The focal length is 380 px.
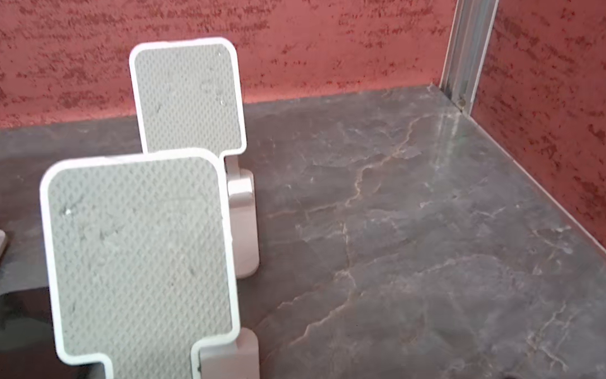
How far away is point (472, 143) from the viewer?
1.190 feet

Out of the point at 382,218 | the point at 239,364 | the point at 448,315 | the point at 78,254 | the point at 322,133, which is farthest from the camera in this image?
the point at 322,133

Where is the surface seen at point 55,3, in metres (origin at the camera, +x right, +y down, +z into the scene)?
(-0.247, -0.174, 0.376)

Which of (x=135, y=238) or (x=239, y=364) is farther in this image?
(x=239, y=364)

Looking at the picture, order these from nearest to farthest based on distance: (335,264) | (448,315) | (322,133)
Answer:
(448,315)
(335,264)
(322,133)

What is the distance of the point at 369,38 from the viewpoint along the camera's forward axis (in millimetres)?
454

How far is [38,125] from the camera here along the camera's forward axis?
16.03 inches

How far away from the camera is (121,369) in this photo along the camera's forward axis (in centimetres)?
13.6

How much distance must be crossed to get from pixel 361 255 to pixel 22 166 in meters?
0.324

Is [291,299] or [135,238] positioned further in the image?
[291,299]

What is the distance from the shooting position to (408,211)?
295mm

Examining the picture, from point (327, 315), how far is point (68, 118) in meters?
0.395

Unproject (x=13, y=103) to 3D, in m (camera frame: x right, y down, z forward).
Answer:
(-0.330, -0.091, 0.429)

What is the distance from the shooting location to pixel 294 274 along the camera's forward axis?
0.253 meters

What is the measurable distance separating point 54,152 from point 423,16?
1.402ft

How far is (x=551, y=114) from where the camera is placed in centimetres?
36.8

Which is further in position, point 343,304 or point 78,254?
point 343,304

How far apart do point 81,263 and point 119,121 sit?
31.8 centimetres

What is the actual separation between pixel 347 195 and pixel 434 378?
0.146 metres

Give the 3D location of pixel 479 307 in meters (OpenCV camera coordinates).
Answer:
(0.108, 0.068, 0.230)

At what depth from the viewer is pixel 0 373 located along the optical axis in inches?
7.95

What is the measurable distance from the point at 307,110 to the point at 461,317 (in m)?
0.265

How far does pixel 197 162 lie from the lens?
138 millimetres
